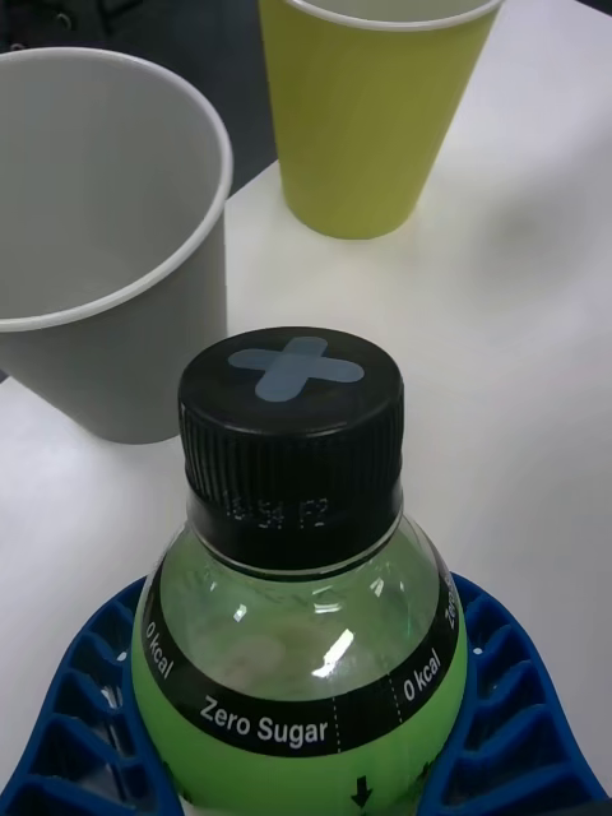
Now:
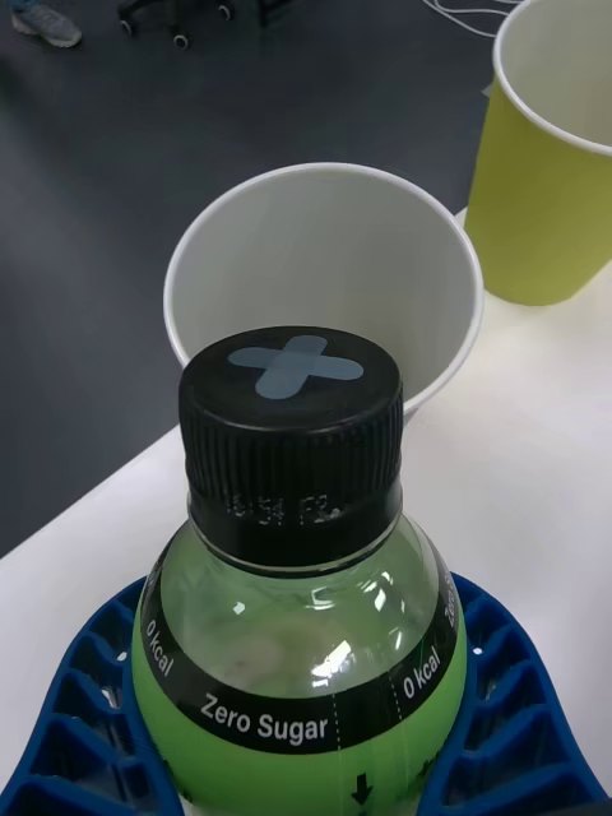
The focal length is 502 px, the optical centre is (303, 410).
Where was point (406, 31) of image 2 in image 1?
[253, 36]
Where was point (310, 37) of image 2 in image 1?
[158, 44]
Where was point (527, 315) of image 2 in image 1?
[354, 250]
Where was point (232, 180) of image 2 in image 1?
hidden
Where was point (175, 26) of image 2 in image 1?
[9, 33]
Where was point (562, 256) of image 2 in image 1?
[369, 173]
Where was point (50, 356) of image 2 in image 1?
out of view
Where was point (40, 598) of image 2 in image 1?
out of view
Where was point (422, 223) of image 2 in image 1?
[167, 103]
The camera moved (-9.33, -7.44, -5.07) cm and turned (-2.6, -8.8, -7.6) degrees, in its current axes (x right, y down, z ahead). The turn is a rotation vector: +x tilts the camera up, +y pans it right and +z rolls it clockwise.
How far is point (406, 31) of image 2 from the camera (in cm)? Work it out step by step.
In image 1: (253, 36)
Lens distortion: small
Without the rotation = (253, 36) rotated by (2.6, 8.8, 7.6) degrees = (383, -1)
Shift in y = -1 - 31 = -32 px
Pixels from centre = -1 - 410 = -411 px
Depth = (focal length * move down - pixels from centre * move ahead) / shift = (502 * (-7.44) - (-411) * (-5.07)) / (-32) = (-3734.88 - 2083.77) / (-32) = -5818.65 / (-32) = 181.8 cm
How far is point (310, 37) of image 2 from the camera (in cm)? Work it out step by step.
In image 1: (158, 44)
Lens distortion: small
Without the rotation = (158, 44) rotated by (2.6, 8.8, 7.6) degrees = (286, 6)
Shift in y = 6 - 37 = -31 px
Pixels from centre = 6 - 410 = -404 px
Depth = (focal length * move down - pixels from centre * move ahead) / shift = (502 * (-7.44) - (-404) * (-5.07)) / (-31) = (-3734.88 - 2048.28) / (-31) = -5783.16 / (-31) = 186.6 cm
